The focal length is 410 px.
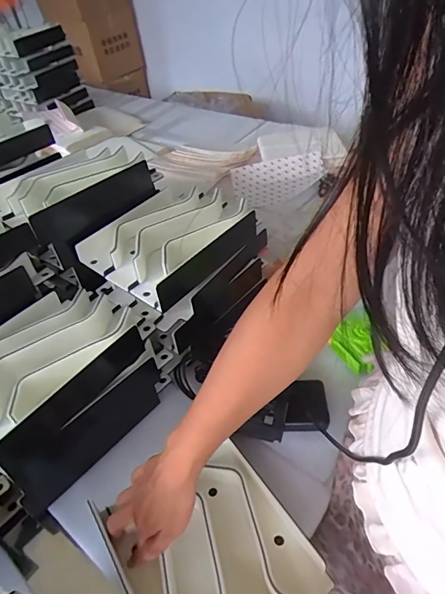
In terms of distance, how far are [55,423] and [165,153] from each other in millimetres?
883

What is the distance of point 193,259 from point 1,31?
1.166m

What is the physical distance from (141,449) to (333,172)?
83.1cm

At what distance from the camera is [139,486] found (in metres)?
0.438

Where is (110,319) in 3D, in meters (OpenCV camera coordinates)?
(-0.166, 0.033, 0.606)

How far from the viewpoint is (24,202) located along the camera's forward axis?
59.0cm

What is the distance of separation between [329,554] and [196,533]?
0.204 meters

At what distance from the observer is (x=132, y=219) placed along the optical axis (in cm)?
65.5

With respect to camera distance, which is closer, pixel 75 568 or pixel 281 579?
pixel 281 579

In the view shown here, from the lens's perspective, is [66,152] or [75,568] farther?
[66,152]

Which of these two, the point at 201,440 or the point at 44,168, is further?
the point at 44,168

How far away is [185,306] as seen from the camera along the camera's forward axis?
23.86 inches

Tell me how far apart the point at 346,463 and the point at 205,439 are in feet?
0.645

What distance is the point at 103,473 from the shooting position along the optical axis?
0.547 metres

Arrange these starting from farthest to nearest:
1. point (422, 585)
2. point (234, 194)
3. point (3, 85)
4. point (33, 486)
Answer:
point (3, 85) > point (234, 194) > point (33, 486) > point (422, 585)

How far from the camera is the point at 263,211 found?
998 mm

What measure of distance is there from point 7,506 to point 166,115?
1388 millimetres

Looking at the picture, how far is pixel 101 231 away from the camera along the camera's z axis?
2.067 feet

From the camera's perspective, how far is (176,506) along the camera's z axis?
396 millimetres

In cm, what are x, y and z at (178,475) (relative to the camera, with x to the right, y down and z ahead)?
(-4.3, 17.2, 39.4)

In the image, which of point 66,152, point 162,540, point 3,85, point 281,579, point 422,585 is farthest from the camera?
point 3,85

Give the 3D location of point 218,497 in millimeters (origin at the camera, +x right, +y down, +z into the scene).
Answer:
(-5, 252, 514)

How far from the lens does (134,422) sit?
0.596 metres
